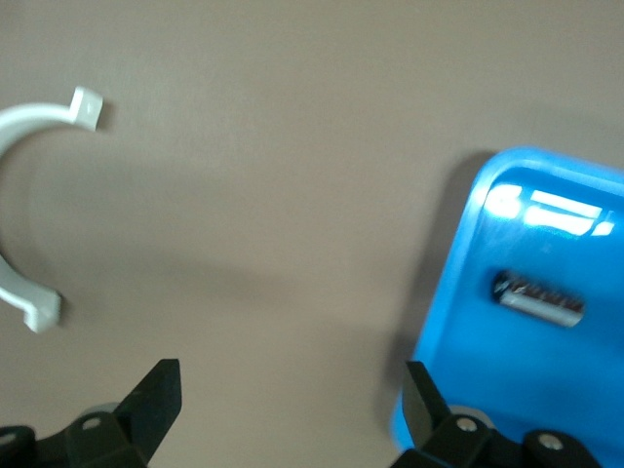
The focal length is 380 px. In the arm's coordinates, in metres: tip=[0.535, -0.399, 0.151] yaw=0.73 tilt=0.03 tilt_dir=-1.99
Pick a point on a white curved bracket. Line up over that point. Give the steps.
White curved bracket: pixel (40, 301)
Spot straight below the gripper: (308, 292)
Error right in the image ~ -0.226 m
Error up in the image ~ -0.003 m
Image right, in the arm's axes = (cos(yaw), sin(yaw)) = (cos(0.73), sin(0.73)) = (0.745, 0.667)
Image up, in the arm's axes = (-sin(yaw), cos(yaw)) = (-0.667, 0.745)
Move = error right * image right + error up * image up = -0.226 * (0.745, 0.667) + (-0.003) * (-0.667, 0.745) = (-0.166, -0.153) m
Target = tip + move = (0.535, -0.399) + (-0.166, -0.153) = (0.369, -0.552) m
Length of the move = sqrt((-0.166)**2 + (-0.153)**2) = 0.226 m
Lined up already (within 0.02 m)? 0.226 >= 0.02, so no
